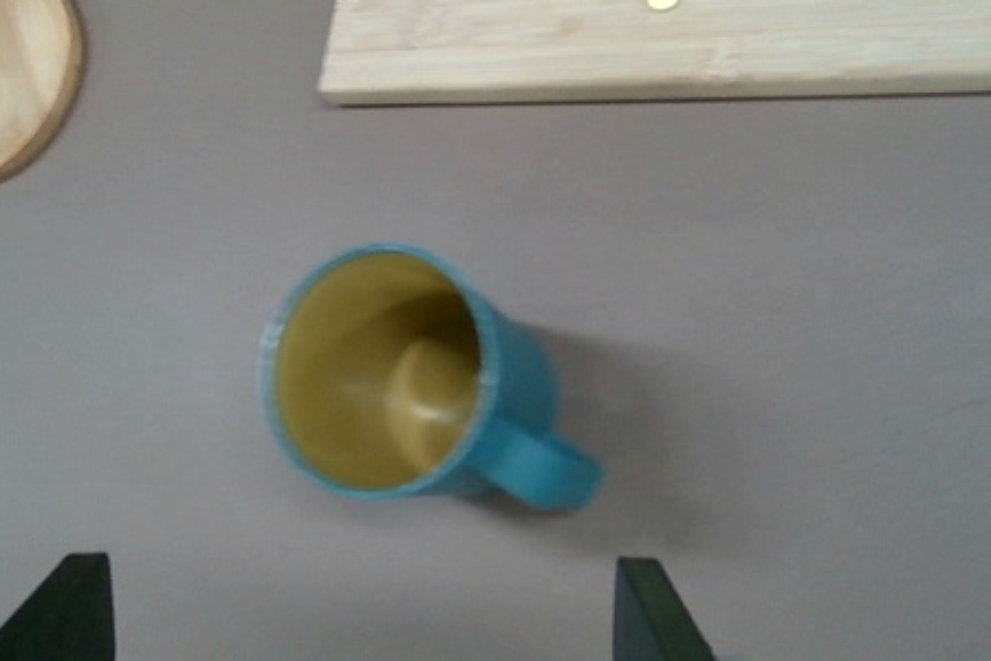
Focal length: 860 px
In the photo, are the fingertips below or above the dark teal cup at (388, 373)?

below

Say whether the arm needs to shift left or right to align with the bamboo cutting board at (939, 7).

right

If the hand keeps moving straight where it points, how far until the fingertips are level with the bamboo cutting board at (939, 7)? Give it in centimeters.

16.0 centimeters

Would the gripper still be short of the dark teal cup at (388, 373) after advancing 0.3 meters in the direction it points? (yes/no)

no

